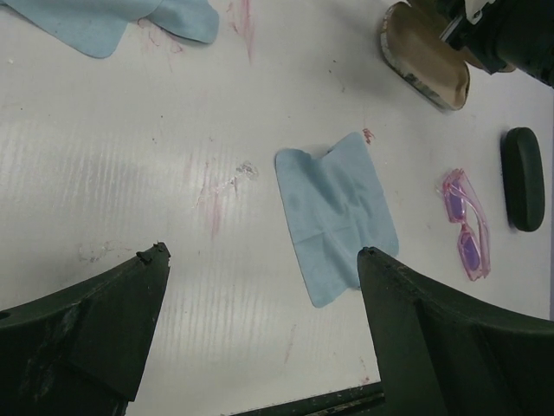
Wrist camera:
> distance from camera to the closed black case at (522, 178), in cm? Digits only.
49.4
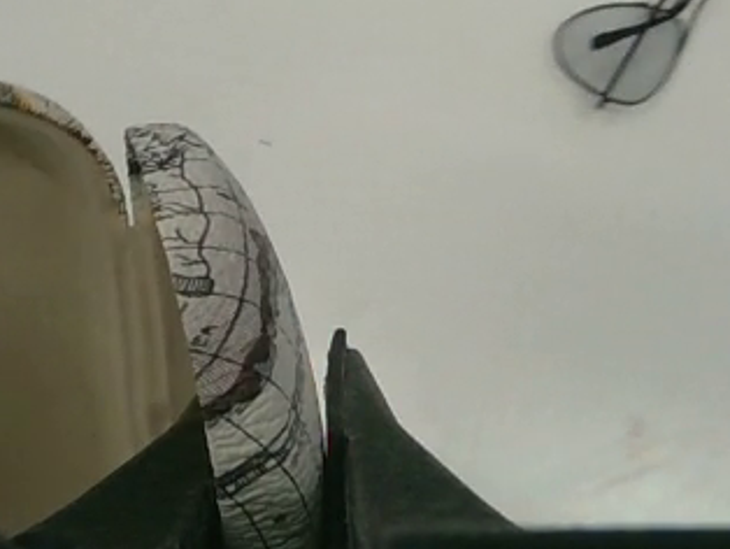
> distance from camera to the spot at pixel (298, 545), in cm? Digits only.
9.2
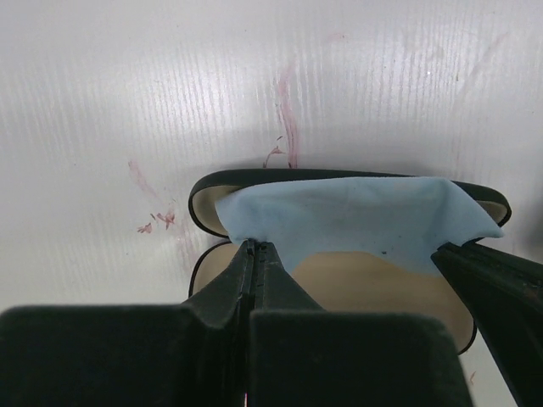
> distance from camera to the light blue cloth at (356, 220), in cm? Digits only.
16.2
